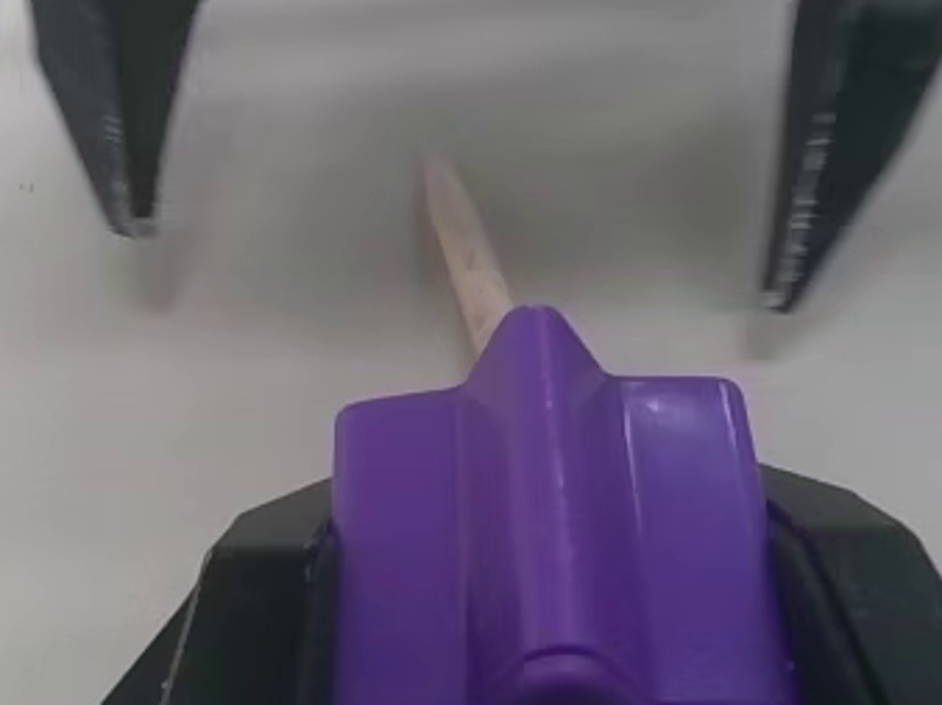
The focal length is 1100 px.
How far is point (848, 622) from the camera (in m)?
0.067
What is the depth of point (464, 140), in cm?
13.5
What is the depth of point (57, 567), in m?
0.109
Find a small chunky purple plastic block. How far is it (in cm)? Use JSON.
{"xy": [553, 567], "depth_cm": 6.8}
